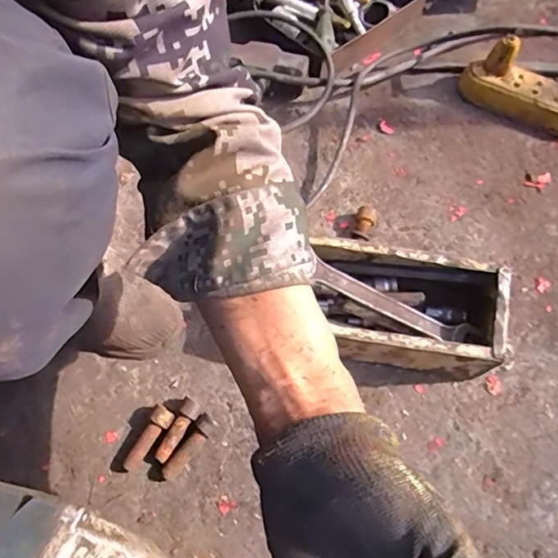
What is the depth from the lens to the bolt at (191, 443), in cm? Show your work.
Opposite edges: (210, 417), (163, 480)
Physical size parallel to the image plane ≈ 7.7 cm
Size in the image = √((210 − 163)² + (480 − 417)²) = 79 px
Focal length ≈ 480 px
Depth = focal length × physical size ÷ size in the image = 480 × 7.7 ÷ 79 = 46.8 cm
